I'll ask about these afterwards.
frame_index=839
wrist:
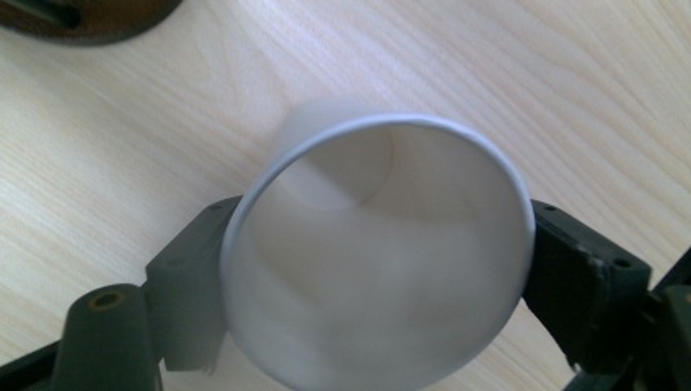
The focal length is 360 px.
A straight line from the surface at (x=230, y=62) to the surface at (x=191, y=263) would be 0.116 metres long.
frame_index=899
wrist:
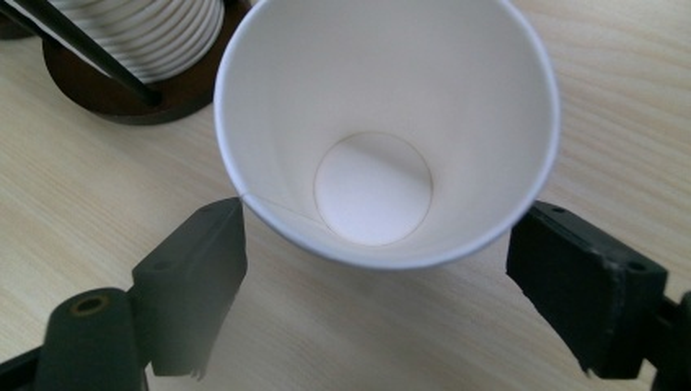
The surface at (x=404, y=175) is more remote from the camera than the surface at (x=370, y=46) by 0.044 metres.
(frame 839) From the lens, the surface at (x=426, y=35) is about 0.164 metres away.
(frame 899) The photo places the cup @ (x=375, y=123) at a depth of 0.161 metres.
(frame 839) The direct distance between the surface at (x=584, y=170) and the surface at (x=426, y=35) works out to 0.113 metres.
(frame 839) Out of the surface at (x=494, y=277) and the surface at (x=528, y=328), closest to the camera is the surface at (x=494, y=277).
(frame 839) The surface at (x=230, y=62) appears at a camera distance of 0.153 metres.
